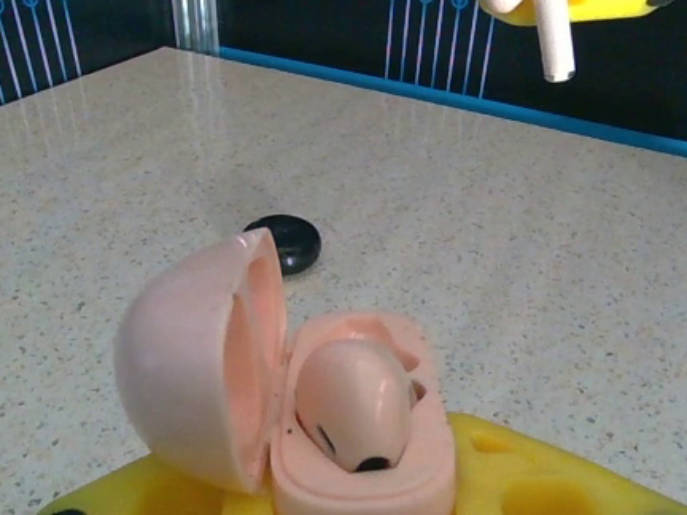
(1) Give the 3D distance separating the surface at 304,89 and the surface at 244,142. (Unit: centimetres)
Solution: 13.6 cm
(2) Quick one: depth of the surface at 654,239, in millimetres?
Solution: 416 mm
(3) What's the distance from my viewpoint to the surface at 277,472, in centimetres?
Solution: 6.4 cm
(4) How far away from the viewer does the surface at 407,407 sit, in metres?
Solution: 0.069 m
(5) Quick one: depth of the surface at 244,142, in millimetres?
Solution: 524 mm
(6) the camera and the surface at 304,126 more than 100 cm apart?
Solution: Nope
